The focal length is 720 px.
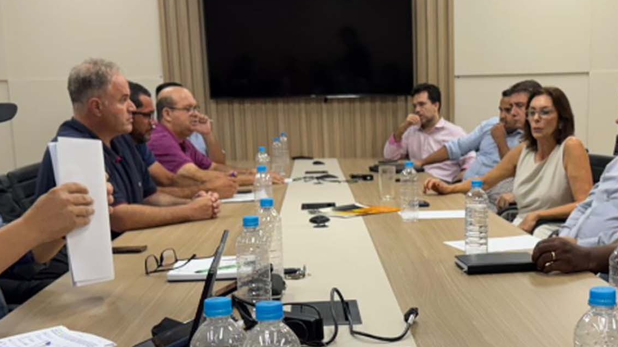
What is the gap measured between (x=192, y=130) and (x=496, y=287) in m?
3.44

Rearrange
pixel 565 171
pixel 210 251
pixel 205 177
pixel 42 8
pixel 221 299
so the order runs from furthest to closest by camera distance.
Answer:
pixel 42 8
pixel 205 177
pixel 565 171
pixel 210 251
pixel 221 299

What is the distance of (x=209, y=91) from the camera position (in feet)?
21.9

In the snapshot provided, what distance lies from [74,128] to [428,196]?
1.85 metres

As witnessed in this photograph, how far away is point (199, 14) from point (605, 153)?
13.0ft

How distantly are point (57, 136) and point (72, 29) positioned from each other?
3757 mm

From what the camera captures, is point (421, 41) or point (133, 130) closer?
point (133, 130)

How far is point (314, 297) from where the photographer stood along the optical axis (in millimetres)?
1953

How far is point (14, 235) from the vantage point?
1778 millimetres

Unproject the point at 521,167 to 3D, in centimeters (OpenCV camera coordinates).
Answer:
(126, -4, 426)

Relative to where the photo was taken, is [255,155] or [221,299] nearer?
[221,299]

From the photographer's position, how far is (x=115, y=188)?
322cm

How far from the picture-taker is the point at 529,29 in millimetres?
6610

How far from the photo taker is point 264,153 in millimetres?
5113

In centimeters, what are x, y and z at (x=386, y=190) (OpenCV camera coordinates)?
(44, 10, 411)

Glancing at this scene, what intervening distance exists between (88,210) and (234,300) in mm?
500

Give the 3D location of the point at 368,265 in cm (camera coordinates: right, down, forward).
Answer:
(19, 30, 230)

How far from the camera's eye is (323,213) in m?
3.35

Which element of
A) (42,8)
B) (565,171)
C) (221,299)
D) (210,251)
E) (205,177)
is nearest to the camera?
(221,299)

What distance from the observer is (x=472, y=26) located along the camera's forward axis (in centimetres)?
664

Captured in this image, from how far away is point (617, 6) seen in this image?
6579 mm

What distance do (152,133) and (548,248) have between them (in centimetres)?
311
